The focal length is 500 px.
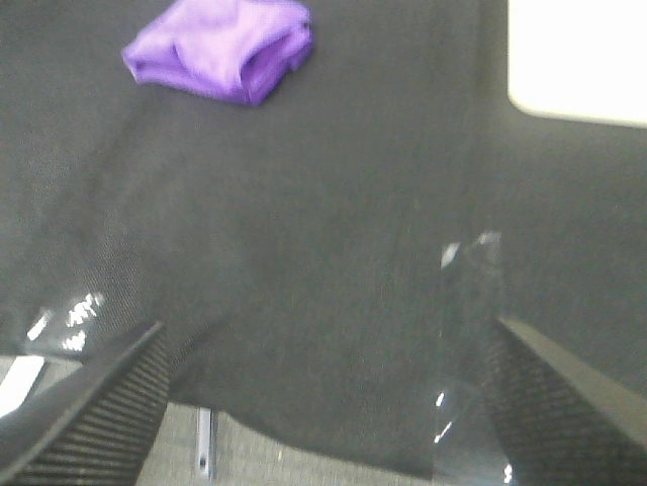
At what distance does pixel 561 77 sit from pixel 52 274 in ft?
1.663

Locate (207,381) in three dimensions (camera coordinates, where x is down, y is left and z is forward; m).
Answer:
(0.107, 0.080, 0.351)

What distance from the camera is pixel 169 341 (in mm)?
369

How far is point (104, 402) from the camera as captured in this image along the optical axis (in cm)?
8.8

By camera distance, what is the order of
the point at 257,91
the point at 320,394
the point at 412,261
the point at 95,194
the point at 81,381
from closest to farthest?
the point at 81,381 < the point at 320,394 < the point at 412,261 < the point at 95,194 < the point at 257,91

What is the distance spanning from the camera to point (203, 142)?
487 millimetres

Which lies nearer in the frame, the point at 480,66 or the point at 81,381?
the point at 81,381

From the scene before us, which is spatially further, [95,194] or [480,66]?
[480,66]

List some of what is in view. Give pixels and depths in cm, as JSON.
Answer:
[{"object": "towel", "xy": [223, 46], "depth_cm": 51.2}]

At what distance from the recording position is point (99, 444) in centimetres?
8.6

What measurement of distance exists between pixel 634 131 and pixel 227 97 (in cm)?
38.9

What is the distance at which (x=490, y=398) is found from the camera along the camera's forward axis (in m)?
0.117

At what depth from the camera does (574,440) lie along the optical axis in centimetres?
8.4

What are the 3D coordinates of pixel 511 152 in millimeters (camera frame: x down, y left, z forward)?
(-66, -170, 462)

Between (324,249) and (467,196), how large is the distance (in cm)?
13.3

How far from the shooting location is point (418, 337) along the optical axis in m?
0.362

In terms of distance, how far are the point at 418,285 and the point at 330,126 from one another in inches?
7.47

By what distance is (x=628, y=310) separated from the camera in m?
0.368
